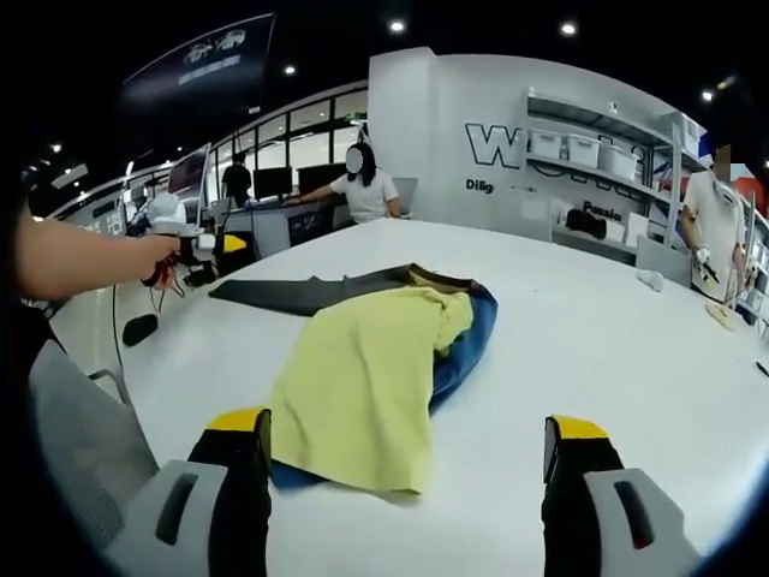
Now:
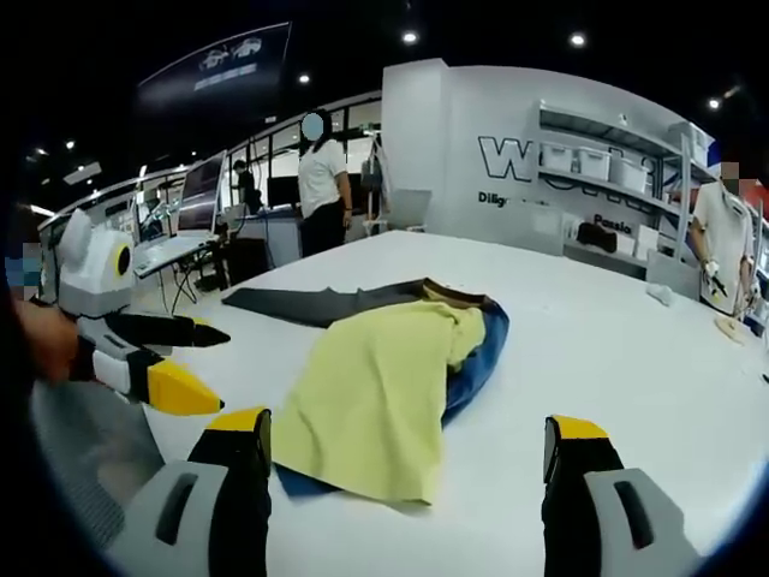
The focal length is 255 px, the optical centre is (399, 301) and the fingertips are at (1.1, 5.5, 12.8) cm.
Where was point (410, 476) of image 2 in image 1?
[398, 465]
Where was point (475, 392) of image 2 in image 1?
[463, 377]
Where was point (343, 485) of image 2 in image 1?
[330, 475]
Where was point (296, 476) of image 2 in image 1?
[284, 468]
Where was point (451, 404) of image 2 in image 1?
[438, 390]
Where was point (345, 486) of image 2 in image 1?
[332, 476]
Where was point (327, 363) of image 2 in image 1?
[312, 352]
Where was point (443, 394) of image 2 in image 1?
[431, 380]
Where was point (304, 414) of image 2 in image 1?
[290, 403]
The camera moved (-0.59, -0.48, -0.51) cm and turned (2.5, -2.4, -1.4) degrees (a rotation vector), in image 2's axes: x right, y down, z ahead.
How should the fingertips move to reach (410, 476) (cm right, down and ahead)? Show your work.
Same point in image 1: (398, 465)
Lens distortion: too large to triangulate
Depth by eye ~ 16.7 cm
Right of the camera ~ 0.8 cm
Down from the camera ~ 13.9 cm
Offset = (right, down, depth) - fingertips = (0.8, 13.9, 16.7) - (1.1, 5.5, 12.8) = (-0.3, 8.4, 3.9) cm
Would closing now pinch that exact spot? no
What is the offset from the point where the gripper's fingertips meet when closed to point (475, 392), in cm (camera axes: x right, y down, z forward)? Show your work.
Same point in image 1: (463, 377)
Lens distortion: small
Without the rotation = (463, 377) rotated by (-2.5, 2.4, 1.4) degrees = (473, 392)
Disparity in x = 473 - 475 = -2 px, too small to triangulate
Depth by eye ~ 24.9 cm
Right of the camera ~ 8.0 cm
Down from the camera ~ 9.6 cm
Offset = (right, down, depth) - fingertips = (8.0, 9.6, 24.9) - (1.1, 5.5, 12.8) = (6.9, 4.1, 12.1) cm
Would closing now pinch that exact spot? no
